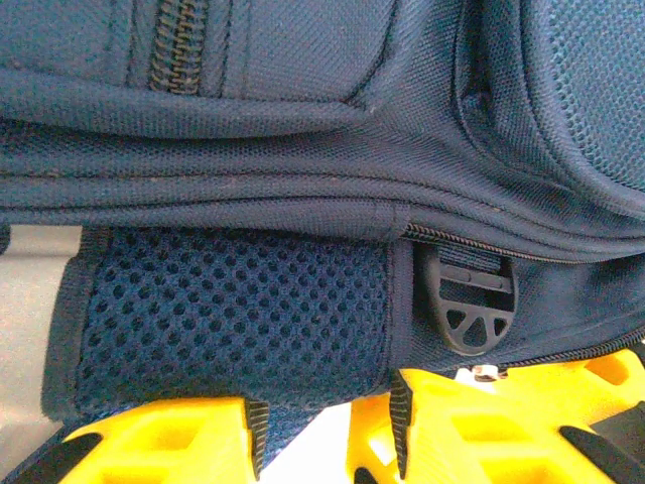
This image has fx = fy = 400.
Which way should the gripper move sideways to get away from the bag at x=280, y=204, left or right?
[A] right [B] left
A
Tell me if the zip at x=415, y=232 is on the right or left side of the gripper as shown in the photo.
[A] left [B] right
B
